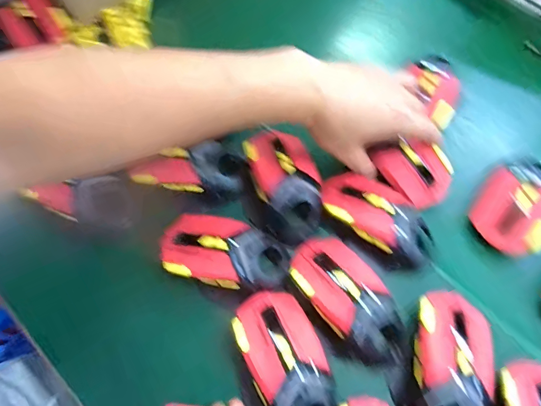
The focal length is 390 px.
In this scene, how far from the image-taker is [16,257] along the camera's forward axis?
34.8 cm

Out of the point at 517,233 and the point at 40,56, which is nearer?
the point at 40,56

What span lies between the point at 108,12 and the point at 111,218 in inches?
10.38

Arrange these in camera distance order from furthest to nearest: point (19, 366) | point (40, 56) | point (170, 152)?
1. point (19, 366)
2. point (170, 152)
3. point (40, 56)

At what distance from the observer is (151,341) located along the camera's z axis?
379mm

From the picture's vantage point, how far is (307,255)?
358 mm

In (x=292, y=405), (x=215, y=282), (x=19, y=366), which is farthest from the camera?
(x=19, y=366)

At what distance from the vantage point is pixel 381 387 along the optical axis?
32.6cm

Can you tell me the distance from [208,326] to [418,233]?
217 millimetres

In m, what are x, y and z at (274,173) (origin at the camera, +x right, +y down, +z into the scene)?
(0.004, -0.029, 0.376)

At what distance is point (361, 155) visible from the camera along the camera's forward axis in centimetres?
37.1

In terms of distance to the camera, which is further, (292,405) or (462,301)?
(462,301)

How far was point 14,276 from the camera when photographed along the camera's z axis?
1.150 ft

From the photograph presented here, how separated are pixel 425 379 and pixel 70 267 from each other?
324 millimetres

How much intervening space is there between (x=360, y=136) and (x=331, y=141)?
0.026 m

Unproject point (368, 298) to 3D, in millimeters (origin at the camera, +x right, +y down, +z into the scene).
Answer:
(82, 80, 326)

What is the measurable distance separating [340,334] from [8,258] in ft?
0.957

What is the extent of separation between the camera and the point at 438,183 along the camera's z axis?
1.292 feet

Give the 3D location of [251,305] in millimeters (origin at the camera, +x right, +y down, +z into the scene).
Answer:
(-17, 88, 337)

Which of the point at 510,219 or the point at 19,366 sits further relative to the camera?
the point at 19,366

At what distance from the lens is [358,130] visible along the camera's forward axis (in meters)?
0.348

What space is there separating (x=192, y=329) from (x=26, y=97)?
24.5 centimetres

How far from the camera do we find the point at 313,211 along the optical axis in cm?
36.7
